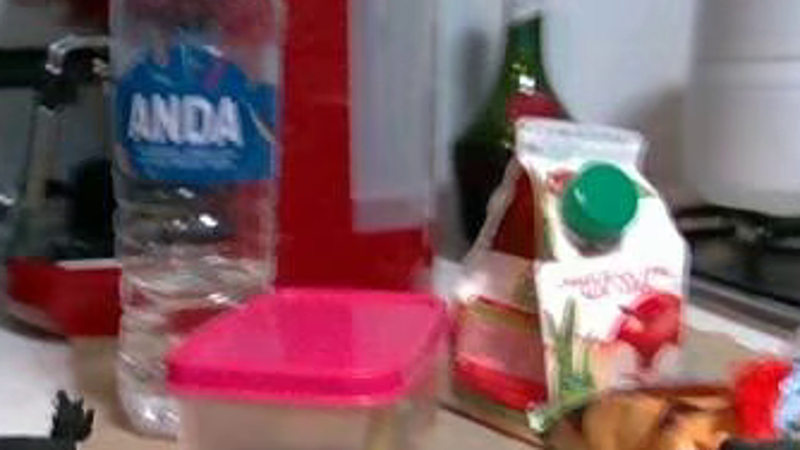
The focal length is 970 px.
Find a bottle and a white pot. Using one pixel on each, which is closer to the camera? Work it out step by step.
Bottle: pixel (200, 17), depth ≈ 34.1 cm
White pot: pixel (789, 137), depth ≈ 59.8 cm
Comparison: 34.1 < 59.8
Answer: bottle
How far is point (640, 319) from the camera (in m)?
0.367
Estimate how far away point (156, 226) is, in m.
0.358
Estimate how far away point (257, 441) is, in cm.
24.6
